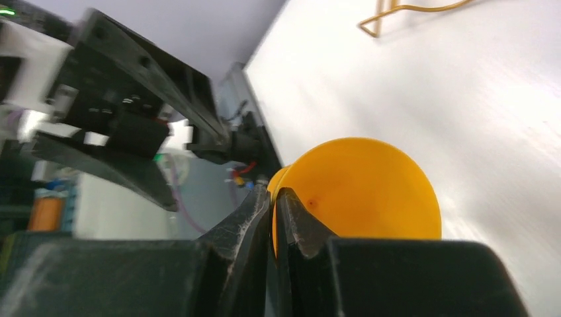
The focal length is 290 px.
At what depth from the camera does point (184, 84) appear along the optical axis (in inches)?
9.49

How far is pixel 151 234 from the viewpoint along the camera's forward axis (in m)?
2.26

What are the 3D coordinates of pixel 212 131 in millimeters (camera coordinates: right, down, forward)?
(-51, -20, 220)

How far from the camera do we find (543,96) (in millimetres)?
267

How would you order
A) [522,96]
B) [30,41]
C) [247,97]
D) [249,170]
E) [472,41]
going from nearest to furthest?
[30,41] → [522,96] → [472,41] → [249,170] → [247,97]

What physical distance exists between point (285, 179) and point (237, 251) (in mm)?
77

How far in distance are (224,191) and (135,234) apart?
185.5cm

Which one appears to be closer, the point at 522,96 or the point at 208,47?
the point at 522,96

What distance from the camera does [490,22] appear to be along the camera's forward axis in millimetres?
312

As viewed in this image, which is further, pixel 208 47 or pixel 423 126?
pixel 208 47

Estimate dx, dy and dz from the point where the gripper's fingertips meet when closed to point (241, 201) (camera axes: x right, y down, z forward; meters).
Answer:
(-0.081, 0.082, 0.494)

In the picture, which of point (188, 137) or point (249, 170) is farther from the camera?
point (249, 170)

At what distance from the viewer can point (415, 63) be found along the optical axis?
0.37 meters

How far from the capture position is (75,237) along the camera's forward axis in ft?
6.54

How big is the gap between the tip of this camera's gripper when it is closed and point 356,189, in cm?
5.8

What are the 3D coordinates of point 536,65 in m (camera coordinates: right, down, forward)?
(0.252, -0.090, 0.275)

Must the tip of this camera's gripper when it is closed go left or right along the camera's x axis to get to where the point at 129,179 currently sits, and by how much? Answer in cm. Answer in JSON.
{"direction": "left", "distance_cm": 12.0}

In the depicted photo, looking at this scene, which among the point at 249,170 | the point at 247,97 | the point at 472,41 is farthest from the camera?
the point at 247,97

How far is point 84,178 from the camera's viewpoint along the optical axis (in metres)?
2.26

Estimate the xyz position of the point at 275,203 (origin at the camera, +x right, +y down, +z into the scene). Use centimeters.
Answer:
(-0.1, 2.0, 12.6)

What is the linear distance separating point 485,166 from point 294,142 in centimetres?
31.0

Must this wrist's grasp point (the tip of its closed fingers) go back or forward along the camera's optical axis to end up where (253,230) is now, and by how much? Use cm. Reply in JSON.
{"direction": "back", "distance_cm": 6.3}

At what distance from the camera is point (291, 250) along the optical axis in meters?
0.07

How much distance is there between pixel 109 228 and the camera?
7.006ft

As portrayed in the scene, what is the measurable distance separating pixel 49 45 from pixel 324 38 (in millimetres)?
427

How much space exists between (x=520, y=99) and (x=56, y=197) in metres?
2.75

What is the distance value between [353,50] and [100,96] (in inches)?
14.69
